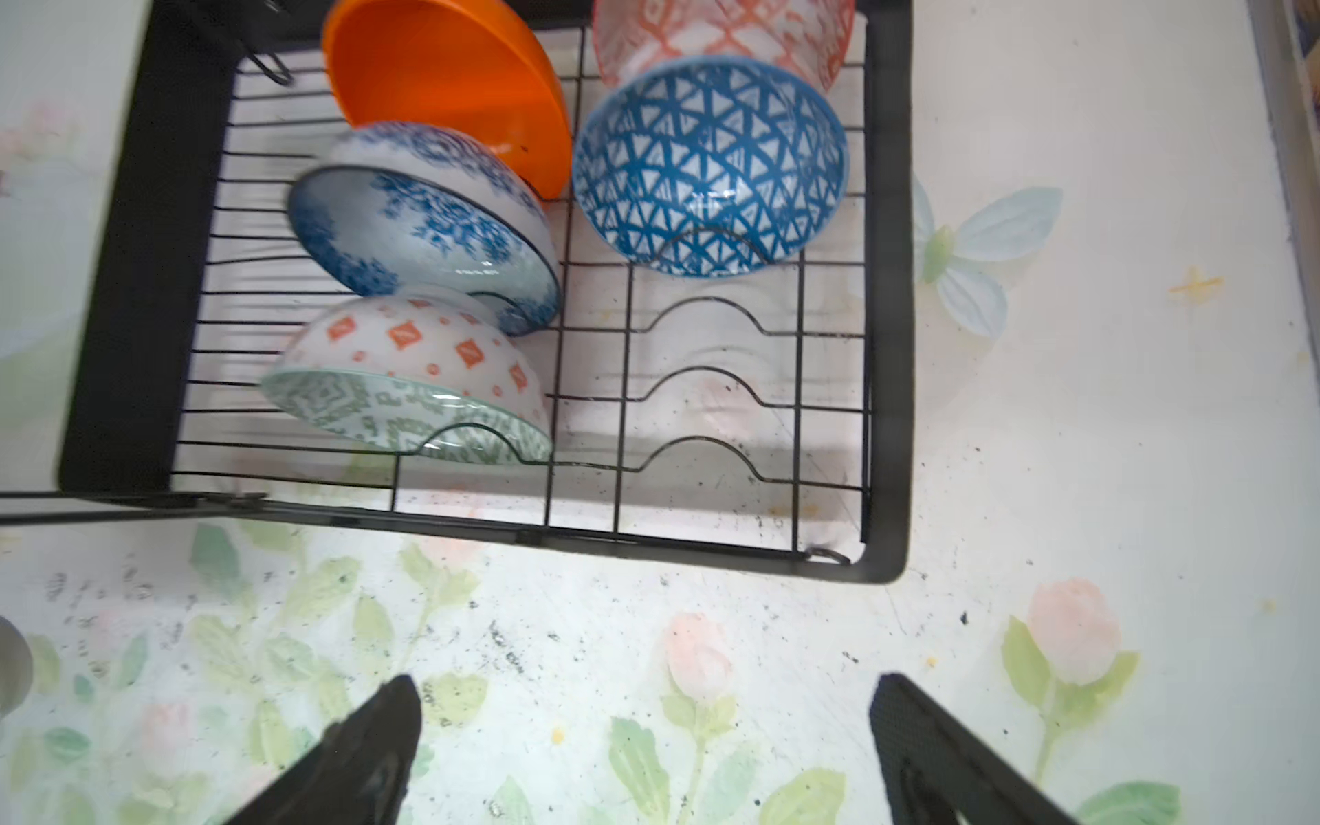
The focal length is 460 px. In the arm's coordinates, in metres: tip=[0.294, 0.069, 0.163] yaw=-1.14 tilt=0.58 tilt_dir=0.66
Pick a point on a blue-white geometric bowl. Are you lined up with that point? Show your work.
Blue-white geometric bowl: pixel (712, 181)
Spot straight below the gripper: (684, 565)
Error right in the image ≈ 0.018 m
Error up in the image ≈ 0.182 m
Image right, in the arm's axes = (cos(yaw), sin(yaw)) = (cos(-1.14), sin(-1.14)) = (0.418, -0.909)
Image up, in the arm's axes = (-sin(yaw), cos(yaw)) = (0.909, 0.418)
Move = error right × image right + error up × image up = 0.018 × (0.418, -0.909) + 0.182 × (0.909, 0.418) = (0.173, 0.060) m
Goal = tip + move = (0.294, 0.069) + (0.173, 0.060) = (0.467, 0.129) m
Distance to move = √(0.173² + 0.060²) = 0.183 m
Lined up (within 0.02 m)? 0.183 ≥ 0.02, so no
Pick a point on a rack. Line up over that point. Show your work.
Rack: pixel (731, 393)
Spot straight below the gripper: (684, 565)
Error right in the image ≈ 0.027 m
Error up in the image ≈ 0.089 m
Image right, in the arm's axes = (cos(yaw), sin(yaw)) = (cos(-1.14), sin(-1.14)) = (0.418, -0.909)
Image up, in the arm's axes = (-sin(yaw), cos(yaw)) = (0.909, 0.418)
Move = error right × image right + error up × image up = 0.027 × (0.418, -0.909) + 0.089 × (0.909, 0.418) = (0.092, 0.013) m
Goal = tip + move = (0.294, 0.069) + (0.092, 0.013) = (0.386, 0.082) m
Distance to move = √(0.092² + 0.013²) = 0.093 m
Lined up before the move (within 0.02 m)? 0.093 ≥ 0.02, so no
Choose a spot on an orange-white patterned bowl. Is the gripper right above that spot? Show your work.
Orange-white patterned bowl: pixel (405, 373)
Spot straight below the gripper: (684, 565)
Error right in the image ≈ -0.091 m
Error up in the image ≈ 0.078 m
Image right, in the arm's axes = (cos(yaw), sin(yaw)) = (cos(-1.14), sin(-1.14)) = (0.418, -0.909)
Image up, in the arm's axes = (-sin(yaw), cos(yaw)) = (0.909, 0.418)
Move = error right × image right + error up × image up = -0.091 × (0.418, -0.909) + 0.078 × (0.909, 0.418) = (0.033, 0.115) m
Goal = tip + move = (0.294, 0.069) + (0.033, 0.115) = (0.327, 0.184) m
Distance to move = √(0.033² + 0.115²) = 0.120 m
Lined up (within 0.02 m)? 0.120 ≥ 0.02, so no
